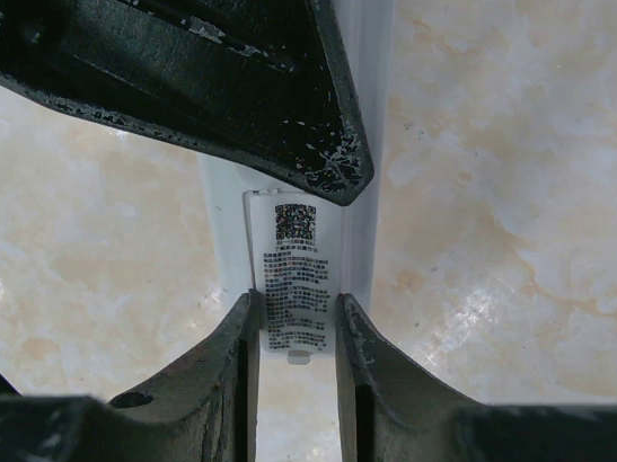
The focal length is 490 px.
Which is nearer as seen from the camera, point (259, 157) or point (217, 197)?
point (259, 157)

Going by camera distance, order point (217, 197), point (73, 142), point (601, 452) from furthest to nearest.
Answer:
point (73, 142) > point (217, 197) > point (601, 452)

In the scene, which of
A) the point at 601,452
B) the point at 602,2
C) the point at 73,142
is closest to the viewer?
the point at 601,452

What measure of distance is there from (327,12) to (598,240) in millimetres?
205

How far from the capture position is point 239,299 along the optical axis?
0.14 m

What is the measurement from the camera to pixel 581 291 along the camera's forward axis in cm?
23.7

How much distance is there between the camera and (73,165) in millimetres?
267

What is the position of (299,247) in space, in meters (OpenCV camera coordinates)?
(-0.003, 0.005, 0.141)

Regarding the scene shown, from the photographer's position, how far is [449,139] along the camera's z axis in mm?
239

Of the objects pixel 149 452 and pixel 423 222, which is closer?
pixel 149 452

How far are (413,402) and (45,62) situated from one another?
84mm

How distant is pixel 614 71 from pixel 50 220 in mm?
299

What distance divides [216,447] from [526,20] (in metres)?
0.24

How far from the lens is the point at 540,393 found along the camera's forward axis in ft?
0.80

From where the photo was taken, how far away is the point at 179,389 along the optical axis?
0.08 m

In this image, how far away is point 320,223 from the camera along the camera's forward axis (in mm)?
138

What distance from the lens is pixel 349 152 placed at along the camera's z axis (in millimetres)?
109

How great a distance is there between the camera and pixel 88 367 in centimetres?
27.7

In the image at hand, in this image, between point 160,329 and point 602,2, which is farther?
point 160,329

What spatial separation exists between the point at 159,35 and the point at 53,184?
0.699 feet

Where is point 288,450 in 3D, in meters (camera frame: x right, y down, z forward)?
(-0.011, 0.120, 0.265)

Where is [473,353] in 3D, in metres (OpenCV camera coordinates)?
(0.084, 0.063, 0.247)
